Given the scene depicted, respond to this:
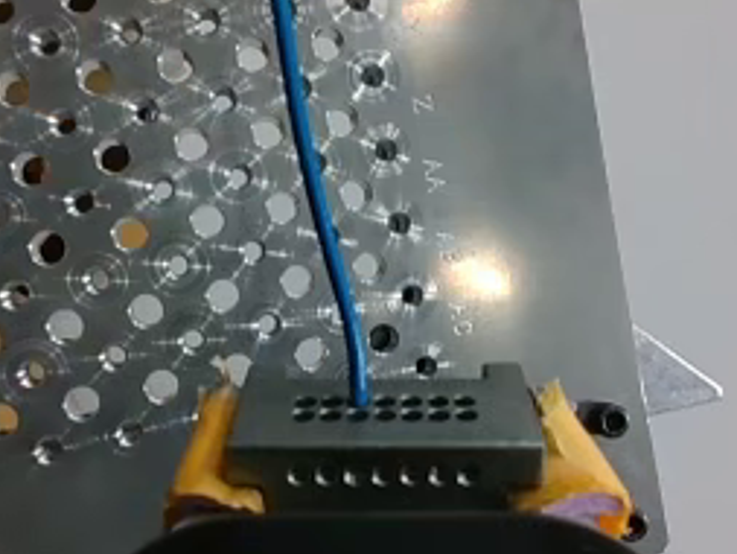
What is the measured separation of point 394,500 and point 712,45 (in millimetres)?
221

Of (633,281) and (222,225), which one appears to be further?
(633,281)

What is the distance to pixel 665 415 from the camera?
0.272 metres

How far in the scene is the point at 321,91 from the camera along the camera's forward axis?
23.4 cm

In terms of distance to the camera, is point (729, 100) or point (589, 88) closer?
point (589, 88)

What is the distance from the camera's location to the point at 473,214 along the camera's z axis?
0.242 metres

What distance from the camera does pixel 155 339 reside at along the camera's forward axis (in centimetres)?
22.7

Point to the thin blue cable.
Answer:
(313,170)

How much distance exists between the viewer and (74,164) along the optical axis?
8.77 inches

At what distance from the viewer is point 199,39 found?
0.228 meters

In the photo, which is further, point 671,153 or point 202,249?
point 671,153

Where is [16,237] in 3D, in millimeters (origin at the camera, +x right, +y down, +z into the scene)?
(-88, -10, 221)

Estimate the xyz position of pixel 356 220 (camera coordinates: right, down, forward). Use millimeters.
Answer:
(-3, -15, 236)

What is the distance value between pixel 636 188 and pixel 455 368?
0.278 ft

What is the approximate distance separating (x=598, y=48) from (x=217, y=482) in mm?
207

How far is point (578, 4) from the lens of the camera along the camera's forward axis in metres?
0.247

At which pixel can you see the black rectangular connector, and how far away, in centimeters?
(385, 430), 11.5 centimeters

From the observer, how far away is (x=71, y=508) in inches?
8.81
